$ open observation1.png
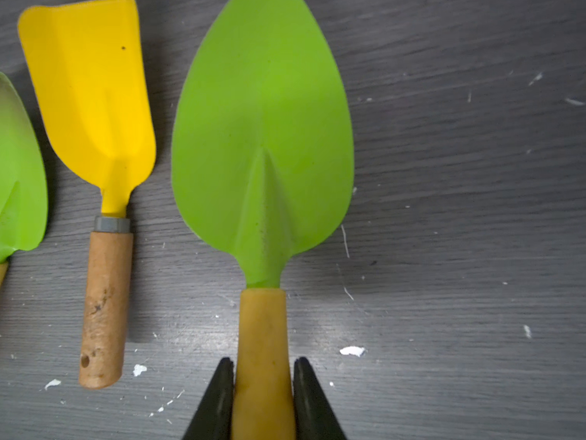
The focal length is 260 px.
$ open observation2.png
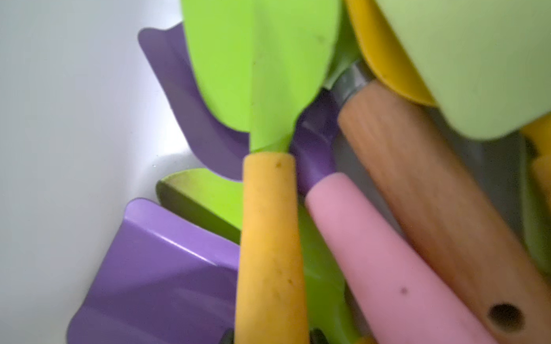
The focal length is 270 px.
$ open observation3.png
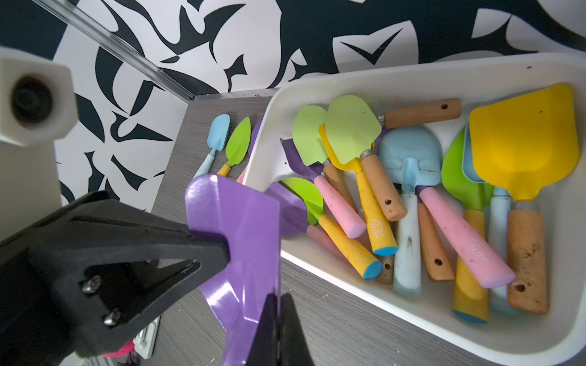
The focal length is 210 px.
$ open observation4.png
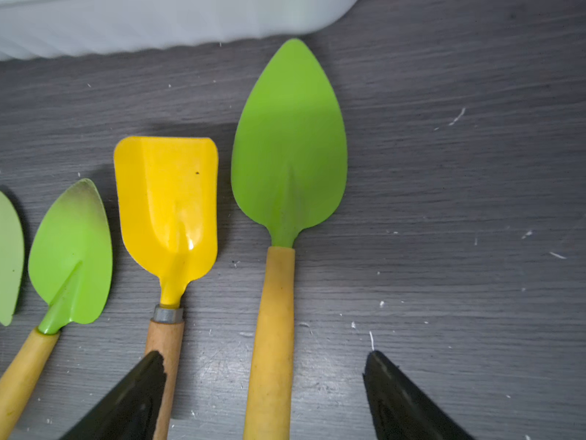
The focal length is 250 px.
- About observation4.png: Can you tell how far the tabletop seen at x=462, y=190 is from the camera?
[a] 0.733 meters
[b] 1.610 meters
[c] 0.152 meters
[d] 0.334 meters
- c
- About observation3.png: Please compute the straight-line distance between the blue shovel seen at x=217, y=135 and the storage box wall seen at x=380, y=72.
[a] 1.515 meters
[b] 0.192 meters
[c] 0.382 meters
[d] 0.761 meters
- c
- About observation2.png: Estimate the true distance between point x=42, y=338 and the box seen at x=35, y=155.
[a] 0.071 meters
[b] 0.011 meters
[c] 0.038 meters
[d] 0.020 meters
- a
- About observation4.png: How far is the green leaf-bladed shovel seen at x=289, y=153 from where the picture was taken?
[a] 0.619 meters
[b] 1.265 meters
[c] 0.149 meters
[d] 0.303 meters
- c
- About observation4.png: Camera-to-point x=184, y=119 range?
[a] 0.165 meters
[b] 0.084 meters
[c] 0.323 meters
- a
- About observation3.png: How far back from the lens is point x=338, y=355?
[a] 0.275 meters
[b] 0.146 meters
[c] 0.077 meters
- a
